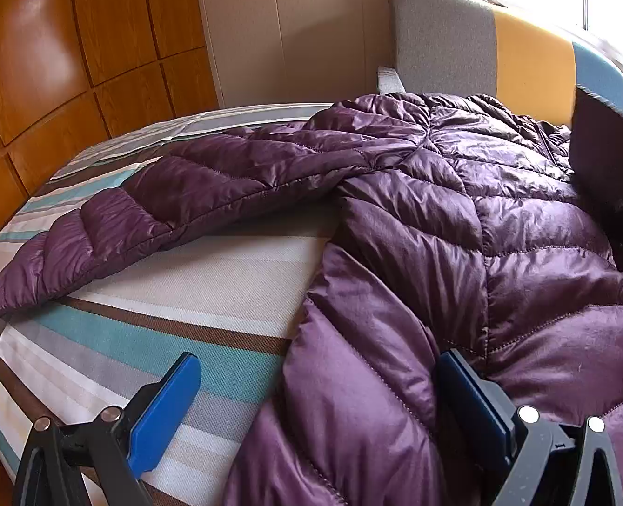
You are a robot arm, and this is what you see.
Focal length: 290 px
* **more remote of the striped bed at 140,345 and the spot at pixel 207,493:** the striped bed at 140,345
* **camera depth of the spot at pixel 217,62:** 48.6 in
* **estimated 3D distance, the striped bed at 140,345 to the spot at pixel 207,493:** 3.3 in
